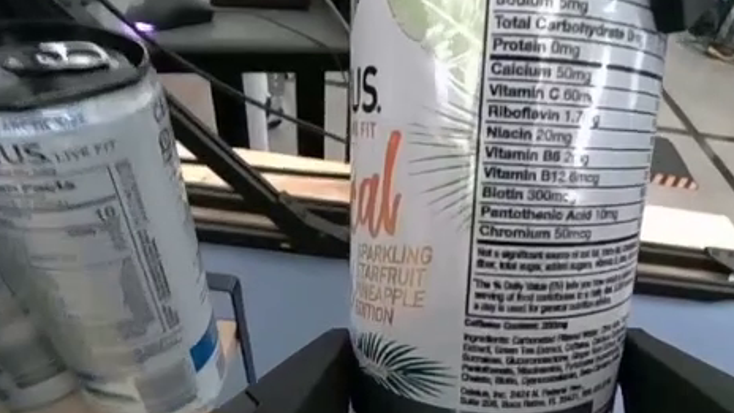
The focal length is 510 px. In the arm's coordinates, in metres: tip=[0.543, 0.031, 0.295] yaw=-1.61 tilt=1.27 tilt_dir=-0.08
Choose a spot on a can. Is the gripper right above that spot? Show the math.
Can: pixel (52, 138)
Spot straight below the gripper: (490, 351)
Error right in the image: about -0.112 m
Error up in the image: about 0.045 m
Image right, in the arm's axes = (cos(yaw), sin(yaw)) = (cos(-1.61), sin(-1.61)) = (-0.039, -0.999)
Image up, in the arm's axes = (-sin(yaw), cos(yaw)) = (0.999, -0.039)
Move = error right * image right + error up * image up = -0.112 * (-0.039, -0.999) + 0.045 * (0.999, -0.039) = (0.049, 0.110) m
Target = tip + move = (0.543, 0.031) + (0.049, 0.110) = (0.592, 0.141) m
Length of the move = sqrt(0.049^2 + 0.110^2) = 0.120 m
Lined up (within 0.02 m)? 0.120 >= 0.02, so no
